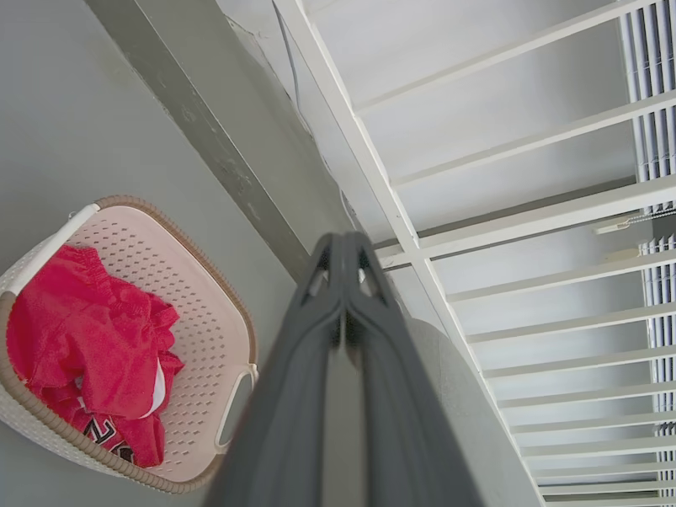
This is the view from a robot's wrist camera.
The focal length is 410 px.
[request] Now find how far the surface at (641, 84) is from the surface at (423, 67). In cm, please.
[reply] It's about 42.9 centimetres.
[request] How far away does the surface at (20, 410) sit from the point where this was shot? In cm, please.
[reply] Approximately 30.3 centimetres.
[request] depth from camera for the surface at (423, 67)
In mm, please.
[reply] 928 millimetres from the camera.
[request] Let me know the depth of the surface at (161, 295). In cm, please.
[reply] 52.7 centimetres, roughly.
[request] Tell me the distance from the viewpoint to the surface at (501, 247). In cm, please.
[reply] 118.9 centimetres, roughly.
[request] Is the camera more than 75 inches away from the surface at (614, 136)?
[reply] no
